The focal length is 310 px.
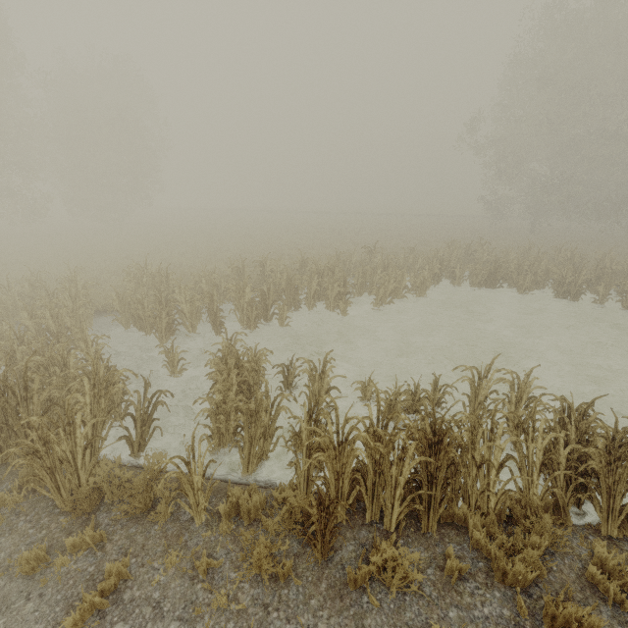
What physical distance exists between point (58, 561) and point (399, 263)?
53.2 ft

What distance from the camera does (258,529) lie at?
14.8 feet

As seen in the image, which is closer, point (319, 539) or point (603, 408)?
point (319, 539)

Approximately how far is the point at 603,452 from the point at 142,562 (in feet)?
21.4

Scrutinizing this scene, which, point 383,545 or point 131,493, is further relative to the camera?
point 131,493

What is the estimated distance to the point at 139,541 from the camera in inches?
171

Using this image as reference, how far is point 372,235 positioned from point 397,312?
1581 centimetres

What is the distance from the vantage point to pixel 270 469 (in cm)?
634

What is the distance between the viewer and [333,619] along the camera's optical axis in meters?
3.57

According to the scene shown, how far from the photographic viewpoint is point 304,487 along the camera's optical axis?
196 inches

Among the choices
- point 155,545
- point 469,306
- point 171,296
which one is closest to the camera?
point 155,545

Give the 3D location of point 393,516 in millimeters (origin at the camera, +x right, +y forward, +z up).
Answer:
(1133, 4449, -2871)

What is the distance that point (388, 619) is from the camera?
3.57 meters

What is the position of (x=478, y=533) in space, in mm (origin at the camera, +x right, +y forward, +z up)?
(2229, 4258, -2974)

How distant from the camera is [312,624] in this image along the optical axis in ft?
11.6

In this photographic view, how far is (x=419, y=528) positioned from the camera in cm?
455

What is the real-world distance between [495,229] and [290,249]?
23.4 m

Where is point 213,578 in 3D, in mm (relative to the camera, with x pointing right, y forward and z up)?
(-1261, 3936, -3314)

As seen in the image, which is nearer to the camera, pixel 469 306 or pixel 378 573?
pixel 378 573

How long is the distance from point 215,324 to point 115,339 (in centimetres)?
351

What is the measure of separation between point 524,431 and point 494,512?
131cm

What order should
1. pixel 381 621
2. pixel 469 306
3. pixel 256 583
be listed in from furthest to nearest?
pixel 469 306, pixel 256 583, pixel 381 621

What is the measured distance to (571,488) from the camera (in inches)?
192
